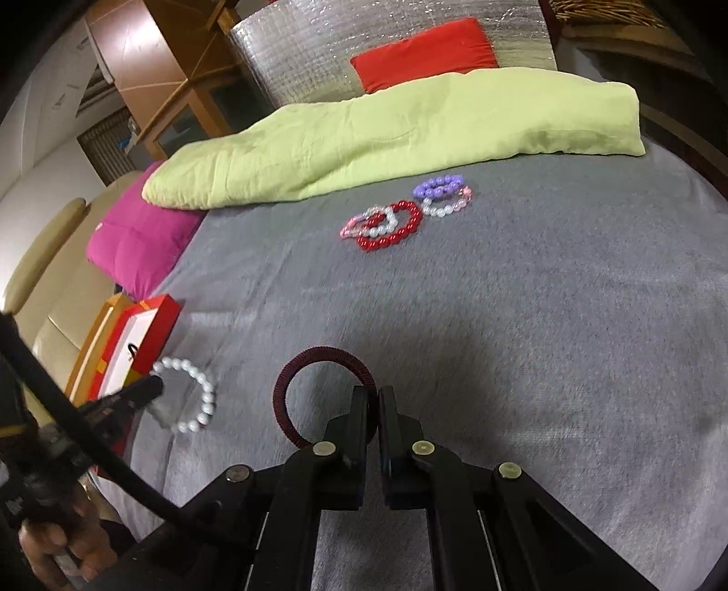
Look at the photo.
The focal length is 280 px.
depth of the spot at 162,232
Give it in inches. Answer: Looks like 17.6 inches.
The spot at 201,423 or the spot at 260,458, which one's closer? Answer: That's the spot at 260,458.
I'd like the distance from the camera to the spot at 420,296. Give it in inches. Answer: I'd estimate 7.1 inches.
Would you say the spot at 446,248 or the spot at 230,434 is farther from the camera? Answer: I'd go with the spot at 446,248.
